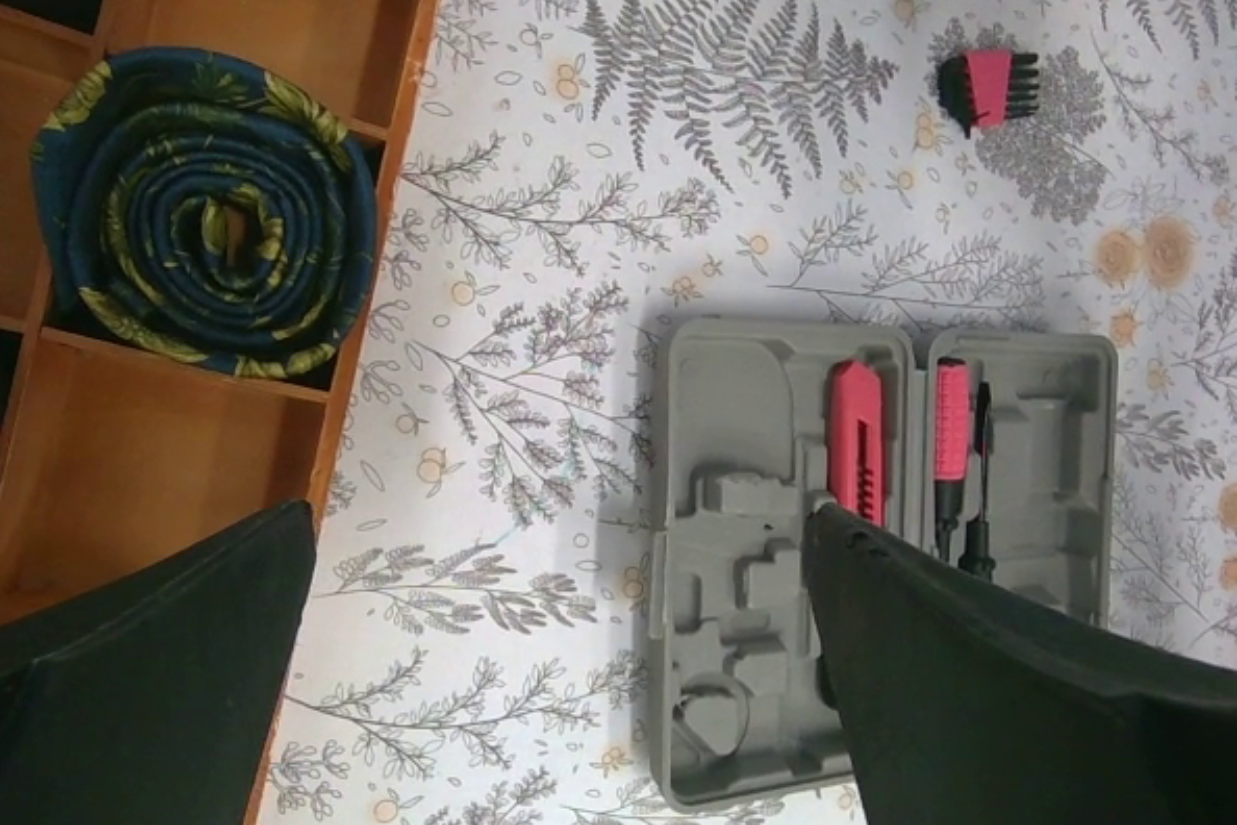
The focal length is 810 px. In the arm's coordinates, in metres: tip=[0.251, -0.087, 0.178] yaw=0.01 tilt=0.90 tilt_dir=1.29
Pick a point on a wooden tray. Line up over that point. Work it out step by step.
Wooden tray: pixel (134, 455)
Going straight down, the gripper lands at: (408, 457)
Offset right in the image: about -0.093 m
Offset up in the image: about 0.003 m
Image right, in the arm's axes = (cos(yaw), sin(yaw)) = (cos(0.01), sin(0.01)) = (1.000, 0.010)
Image up, in the arm's axes = (-sin(yaw), cos(yaw)) = (-0.010, 1.000)
Move = offset right * image right + offset up * image up = -0.093 * (1.000, 0.010) + 0.003 * (-0.010, 1.000) = (-0.093, 0.002) m
New position = tip + move = (0.251, -0.087) + (-0.093, 0.002) = (0.158, -0.085) m
Distance to move = sqrt((-0.093)^2 + 0.002^2) = 0.093 m
Lined up before moving (within 0.02 m)? 0.093 >= 0.02, so no
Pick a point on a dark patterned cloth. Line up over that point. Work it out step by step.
Dark patterned cloth: pixel (207, 201)
Going straight down, the gripper lands at: (408, 457)
Offset right in the image: about -0.067 m
Offset up in the image: about 0.083 m
Image right, in the arm's axes = (cos(yaw), sin(yaw)) = (cos(0.01), sin(0.01)) = (1.000, 0.010)
Image up, in the arm's axes = (-sin(yaw), cos(yaw)) = (-0.010, 1.000)
Move = offset right * image right + offset up * image up = -0.067 * (1.000, 0.010) + 0.083 * (-0.010, 1.000) = (-0.068, 0.082) m
New position = tip + move = (0.251, -0.087) + (-0.068, 0.082) = (0.183, -0.005) m
Distance to move = sqrt((-0.068)^2 + 0.082^2) = 0.107 m
Lined up before moving (within 0.02 m)? 0.107 >= 0.02, so no
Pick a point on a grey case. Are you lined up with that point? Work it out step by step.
Grey case: pixel (744, 730)
Going straight down, the gripper lands at: (408, 457)
Offset right in the image: about 0.143 m
Offset up in the image: about -0.122 m
Image right, in the arm's axes = (cos(yaw), sin(yaw)) = (cos(0.01), sin(0.01)) = (1.000, 0.010)
Image up, in the arm's axes = (-sin(yaw), cos(yaw)) = (-0.010, 1.000)
Move = offset right * image right + offset up * image up = 0.143 * (1.000, 0.010) + (-0.122) * (-0.010, 1.000) = (0.144, -0.121) m
New position = tip + move = (0.251, -0.087) + (0.144, -0.121) = (0.395, -0.208) m
Distance to move = sqrt(0.144^2 + (-0.121)^2) = 0.188 m
Lined up (within 0.02 m)? 0.188 >= 0.02, so no
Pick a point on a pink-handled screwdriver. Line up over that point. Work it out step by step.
Pink-handled screwdriver: pixel (952, 371)
Going straight down, the gripper lands at: (408, 457)
Offset right in the image: about 0.240 m
Offset up in the image: about 0.035 m
Image right, in the arm's axes = (cos(yaw), sin(yaw)) = (cos(0.01), sin(0.01)) = (1.000, 0.010)
Image up, in the arm's axes = (-sin(yaw), cos(yaw)) = (-0.010, 1.000)
Move = offset right * image right + offset up * image up = 0.240 * (1.000, 0.010) + 0.035 * (-0.010, 1.000) = (0.240, 0.037) m
New position = tip + move = (0.251, -0.087) + (0.240, 0.037) = (0.491, -0.050) m
Distance to move = sqrt(0.240^2 + 0.037^2) = 0.243 m
Lined up before moving (within 0.02 m)? 0.243 >= 0.02, so no
